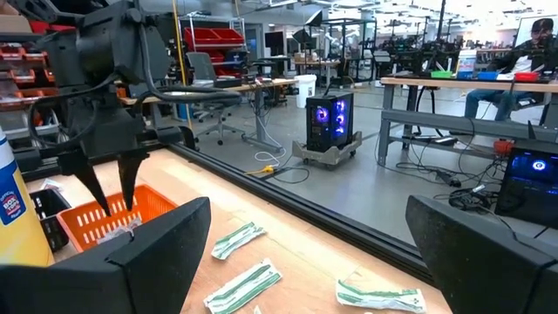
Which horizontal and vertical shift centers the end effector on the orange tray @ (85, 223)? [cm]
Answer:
26.0 centimetres to the left, 15.0 centimetres down
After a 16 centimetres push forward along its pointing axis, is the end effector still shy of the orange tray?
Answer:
yep
